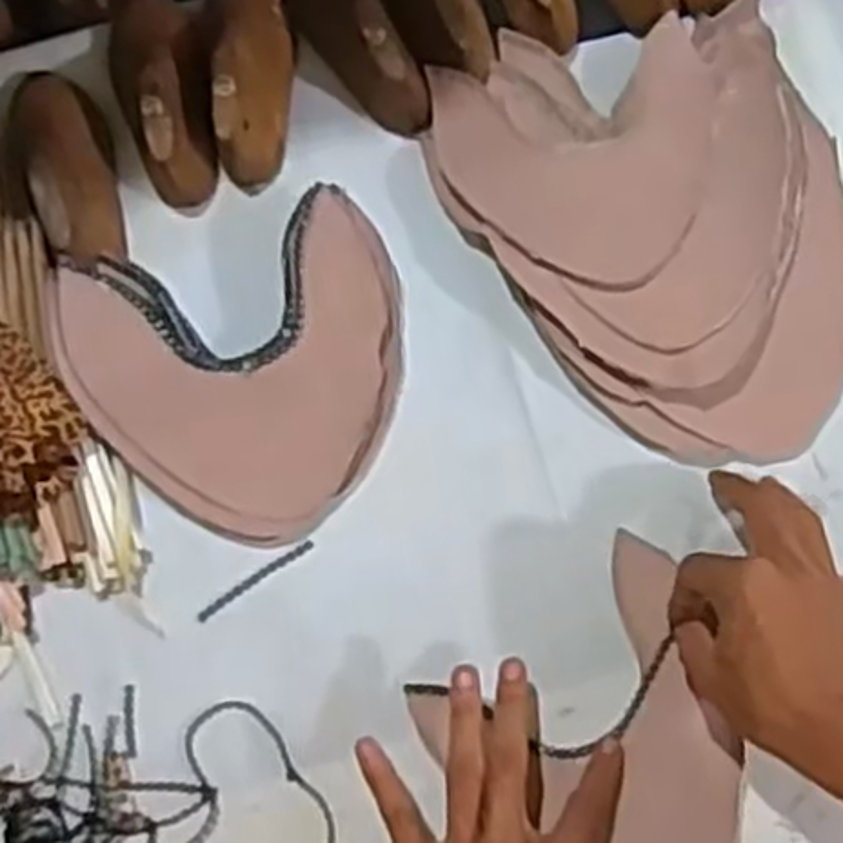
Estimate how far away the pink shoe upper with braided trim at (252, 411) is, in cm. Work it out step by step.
Endpoints: (309, 189), (306, 538)
Actual size: about 19.0 cm
Apparent size = sqrt((309 - 306)^2 + (538 - 189)^2) = 349 px
Focal length: about 1220 px
Distance = focal length * actual size / apparent size = 1220 * 19.0 / 349 = 66.4 cm
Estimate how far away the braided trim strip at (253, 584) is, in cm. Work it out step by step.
Endpoints: (196, 619), (313, 540)
Actual size: about 7.6 cm
Apparent size = sqrt((313 - 196)^2 + (619 - 540)^2) = 141 px
Distance = focal length * actual size / apparent size = 1220 * 7.6 / 141 = 65.8 cm
